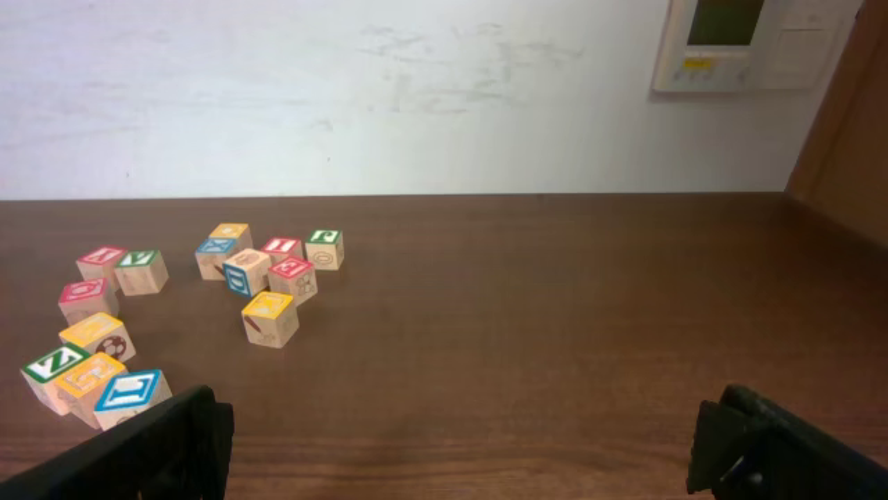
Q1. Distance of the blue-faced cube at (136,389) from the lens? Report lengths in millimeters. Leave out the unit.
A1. 280

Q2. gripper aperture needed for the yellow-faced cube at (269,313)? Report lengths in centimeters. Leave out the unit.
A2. 4

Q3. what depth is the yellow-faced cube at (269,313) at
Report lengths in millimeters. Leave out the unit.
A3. 349

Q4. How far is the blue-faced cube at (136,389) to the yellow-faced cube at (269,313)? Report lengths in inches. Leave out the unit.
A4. 4

